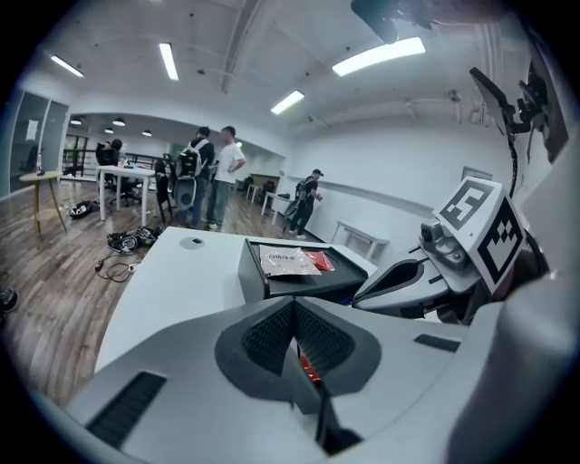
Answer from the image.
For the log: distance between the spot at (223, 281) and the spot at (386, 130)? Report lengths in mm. ~3283 mm
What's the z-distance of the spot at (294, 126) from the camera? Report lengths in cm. ~382.9 cm
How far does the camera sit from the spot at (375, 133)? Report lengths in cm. ~215.2 cm
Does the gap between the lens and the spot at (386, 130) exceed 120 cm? yes
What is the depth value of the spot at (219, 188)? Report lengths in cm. ~205.4 cm
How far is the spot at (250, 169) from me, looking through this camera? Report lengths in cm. ~536.5 cm
